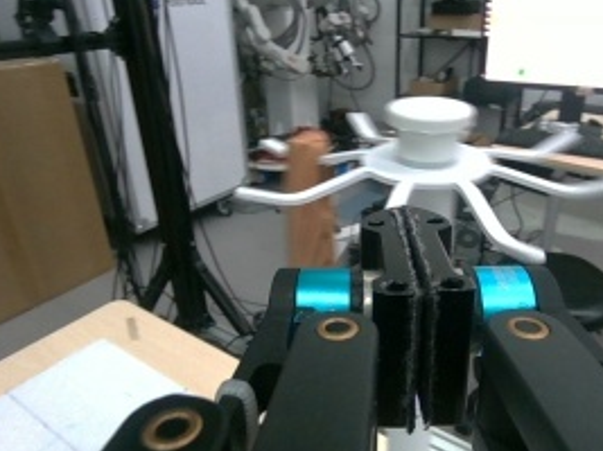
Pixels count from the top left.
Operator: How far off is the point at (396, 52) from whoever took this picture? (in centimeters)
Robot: ~318.7cm
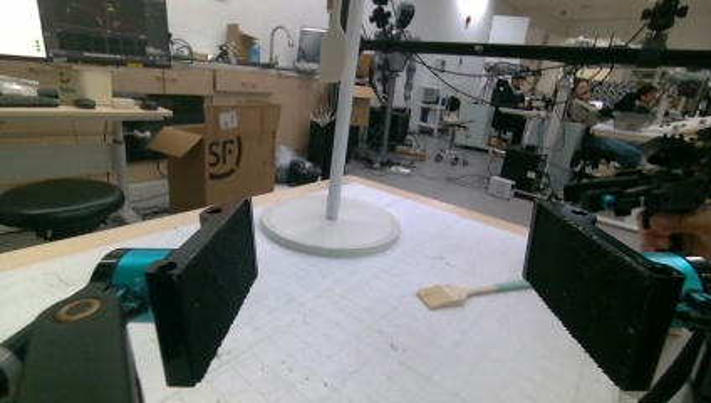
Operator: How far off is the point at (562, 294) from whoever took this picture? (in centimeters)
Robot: ~8.7cm
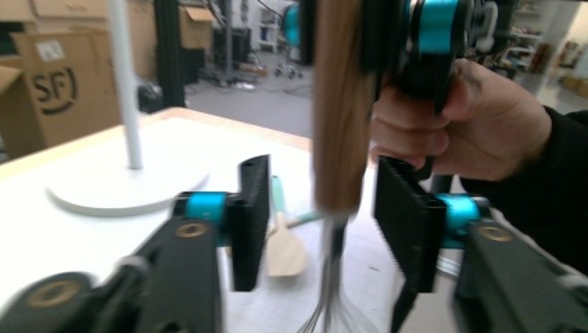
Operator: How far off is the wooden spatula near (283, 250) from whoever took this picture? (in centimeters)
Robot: ~32.1cm
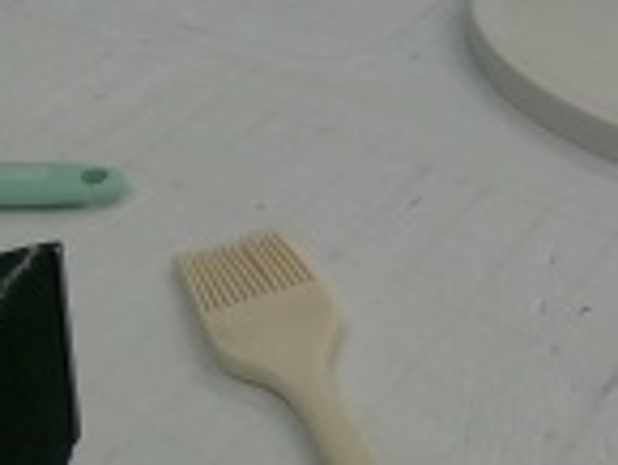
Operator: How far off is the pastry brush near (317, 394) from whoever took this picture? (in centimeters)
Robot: ~20.4cm
